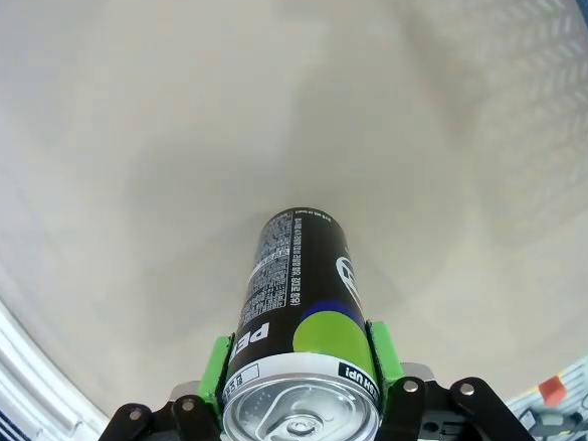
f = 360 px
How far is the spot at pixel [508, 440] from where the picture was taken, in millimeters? roughly 72 millimeters
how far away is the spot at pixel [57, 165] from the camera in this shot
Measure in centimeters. roughly 24 centimeters
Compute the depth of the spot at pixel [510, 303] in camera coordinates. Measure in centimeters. roughly 26 centimeters
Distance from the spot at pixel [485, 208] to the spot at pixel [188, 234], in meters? roughly 0.21 meters
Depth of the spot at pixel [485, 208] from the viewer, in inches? roughly 9 inches
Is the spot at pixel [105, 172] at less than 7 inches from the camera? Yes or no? no
